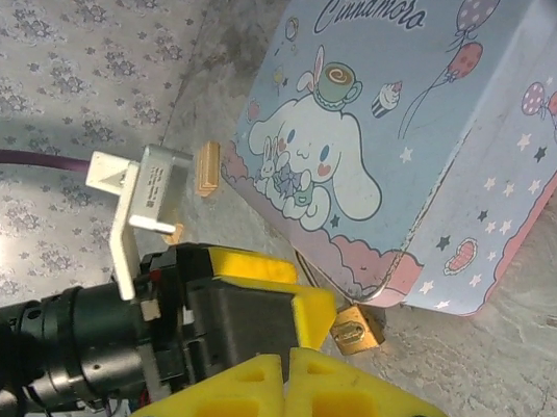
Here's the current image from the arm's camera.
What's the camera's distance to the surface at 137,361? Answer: 0.19 metres.
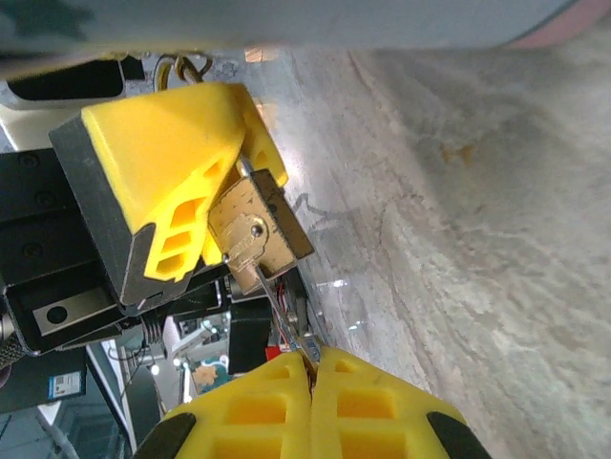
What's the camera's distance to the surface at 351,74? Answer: 0.13 metres.
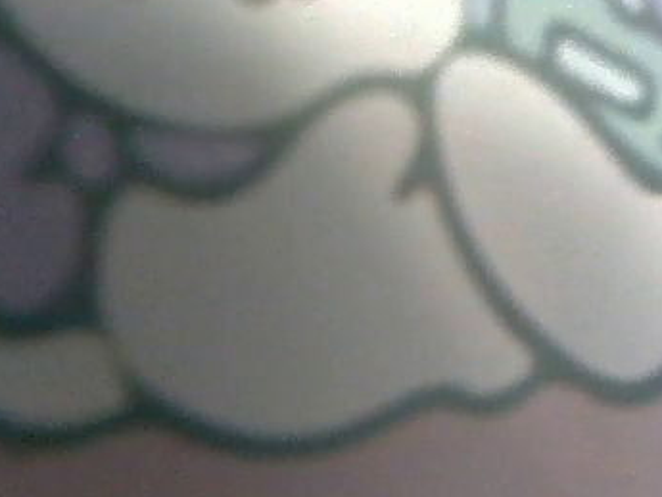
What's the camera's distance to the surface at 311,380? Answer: 0.02 metres.
